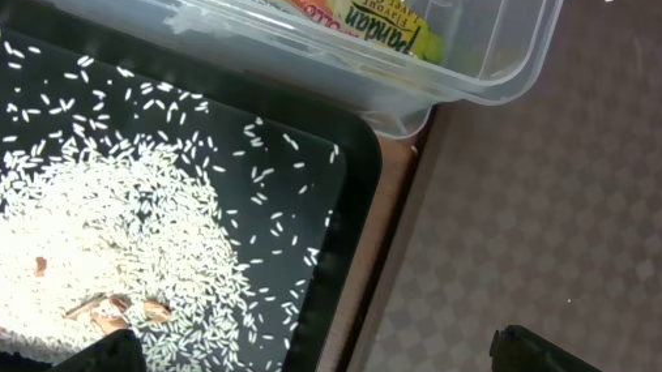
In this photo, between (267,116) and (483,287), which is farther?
(483,287)

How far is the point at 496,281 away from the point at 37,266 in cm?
26.8

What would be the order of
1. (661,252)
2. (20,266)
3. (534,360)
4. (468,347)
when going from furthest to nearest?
(661,252), (468,347), (20,266), (534,360)

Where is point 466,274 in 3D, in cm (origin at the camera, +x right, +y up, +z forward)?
(8.4, -5.5, 26.4)

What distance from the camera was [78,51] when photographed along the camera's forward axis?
228 mm

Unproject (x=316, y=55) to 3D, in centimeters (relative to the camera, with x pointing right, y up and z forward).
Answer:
(-0.6, 5.1, 16.8)

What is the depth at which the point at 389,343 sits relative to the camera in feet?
0.835

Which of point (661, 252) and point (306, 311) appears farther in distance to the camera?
point (661, 252)

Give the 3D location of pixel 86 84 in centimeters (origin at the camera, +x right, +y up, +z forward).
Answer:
(-13.5, 5.6, 22.9)

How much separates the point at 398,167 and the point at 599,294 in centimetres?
15.9

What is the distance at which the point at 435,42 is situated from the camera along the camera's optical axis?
0.806ft

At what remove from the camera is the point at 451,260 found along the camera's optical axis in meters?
0.263

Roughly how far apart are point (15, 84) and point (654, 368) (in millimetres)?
431

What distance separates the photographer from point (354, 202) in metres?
0.244

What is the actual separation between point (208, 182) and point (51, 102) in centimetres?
9.4

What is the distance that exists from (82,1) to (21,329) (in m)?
0.173

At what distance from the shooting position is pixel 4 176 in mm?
221

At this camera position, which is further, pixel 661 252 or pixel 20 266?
pixel 661 252

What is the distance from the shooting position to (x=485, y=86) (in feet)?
0.518

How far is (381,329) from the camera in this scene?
0.833 ft

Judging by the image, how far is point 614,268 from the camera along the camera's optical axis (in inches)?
11.09

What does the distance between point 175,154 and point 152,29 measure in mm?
66

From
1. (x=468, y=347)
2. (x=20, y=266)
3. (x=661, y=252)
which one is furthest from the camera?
(x=661, y=252)
